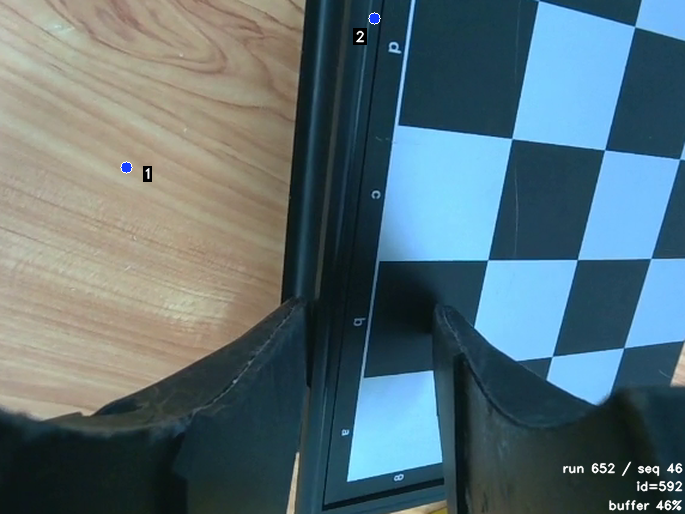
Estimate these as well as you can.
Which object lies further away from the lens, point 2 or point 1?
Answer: Point 1 is further.
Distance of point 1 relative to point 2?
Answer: Around 78 millimetres.
